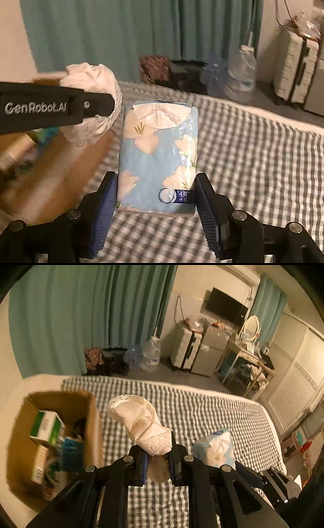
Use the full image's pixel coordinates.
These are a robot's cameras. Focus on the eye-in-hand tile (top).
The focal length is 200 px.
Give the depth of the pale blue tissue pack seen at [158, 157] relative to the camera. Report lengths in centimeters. The pale blue tissue pack seen at [158, 157] sits about 12.2 centimeters away.
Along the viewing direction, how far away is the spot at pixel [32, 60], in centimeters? 64.3 centimeters, roughly.
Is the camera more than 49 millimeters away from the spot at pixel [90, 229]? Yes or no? yes
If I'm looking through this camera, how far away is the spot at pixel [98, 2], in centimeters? Approximately 87.1 centimeters.
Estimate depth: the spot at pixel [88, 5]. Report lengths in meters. Approximately 0.810 meters.
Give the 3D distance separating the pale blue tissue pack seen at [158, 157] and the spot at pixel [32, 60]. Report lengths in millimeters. Around 798 millimeters.
